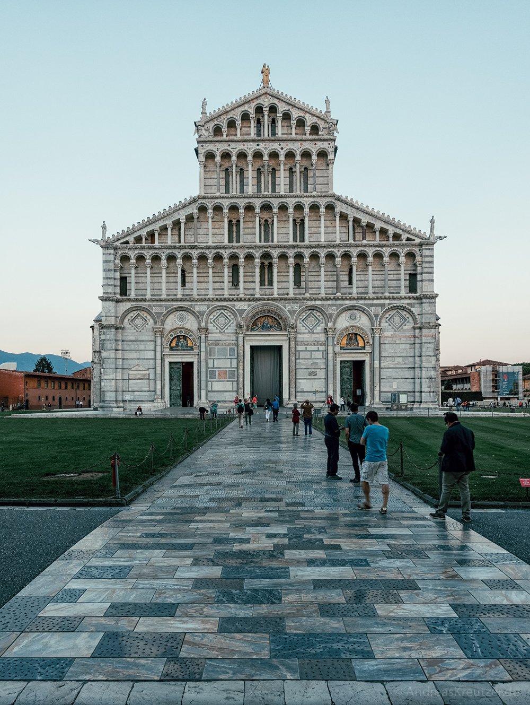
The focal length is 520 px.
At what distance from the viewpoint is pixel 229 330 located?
43.2 meters

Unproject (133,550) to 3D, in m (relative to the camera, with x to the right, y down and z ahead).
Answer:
(-2.00, 3.00, 7.90)

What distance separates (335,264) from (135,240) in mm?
16651

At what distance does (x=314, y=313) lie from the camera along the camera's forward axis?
4300 cm

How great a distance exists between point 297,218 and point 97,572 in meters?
39.6

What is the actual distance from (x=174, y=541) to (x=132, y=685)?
3892 millimetres

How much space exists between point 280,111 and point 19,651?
45.4 meters

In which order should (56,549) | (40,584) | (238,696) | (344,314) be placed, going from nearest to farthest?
1. (238,696)
2. (40,584)
3. (56,549)
4. (344,314)

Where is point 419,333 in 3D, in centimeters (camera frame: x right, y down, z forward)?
(1249, -150, 4212)

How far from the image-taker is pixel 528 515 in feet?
33.7

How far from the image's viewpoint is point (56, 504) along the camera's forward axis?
11.0m

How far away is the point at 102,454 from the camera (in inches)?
721

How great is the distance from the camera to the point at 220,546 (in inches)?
316

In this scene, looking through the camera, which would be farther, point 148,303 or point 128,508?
point 148,303

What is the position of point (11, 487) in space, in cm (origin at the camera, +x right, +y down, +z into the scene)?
(-606, 323, 1244)

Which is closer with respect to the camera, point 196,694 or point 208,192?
point 196,694

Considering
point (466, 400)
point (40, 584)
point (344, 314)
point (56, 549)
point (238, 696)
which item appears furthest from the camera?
point (466, 400)

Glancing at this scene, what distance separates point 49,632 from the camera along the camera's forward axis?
5.39 m

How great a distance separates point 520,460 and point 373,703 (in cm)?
1474

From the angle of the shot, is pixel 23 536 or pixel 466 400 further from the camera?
pixel 466 400

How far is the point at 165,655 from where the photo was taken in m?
4.87

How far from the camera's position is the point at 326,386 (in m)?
42.4

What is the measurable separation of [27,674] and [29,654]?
360 millimetres
